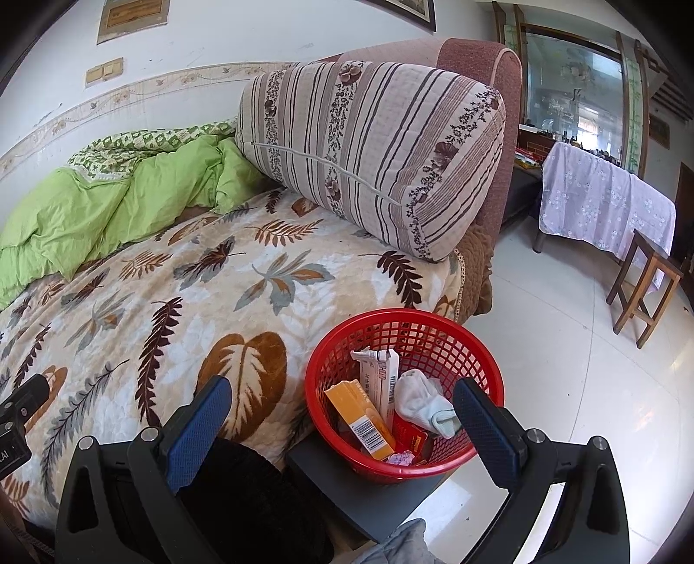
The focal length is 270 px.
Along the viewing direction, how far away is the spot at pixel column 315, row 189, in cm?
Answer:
about 60.2 centimeters
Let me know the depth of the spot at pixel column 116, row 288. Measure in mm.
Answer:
about 403 millimeters
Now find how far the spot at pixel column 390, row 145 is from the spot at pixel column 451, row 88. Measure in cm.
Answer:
about 13.9 centimeters
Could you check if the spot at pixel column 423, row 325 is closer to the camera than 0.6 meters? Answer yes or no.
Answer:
yes
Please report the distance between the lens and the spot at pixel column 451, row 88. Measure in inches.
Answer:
about 10.5 inches
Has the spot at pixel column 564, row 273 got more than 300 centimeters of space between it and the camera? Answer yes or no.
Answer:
no
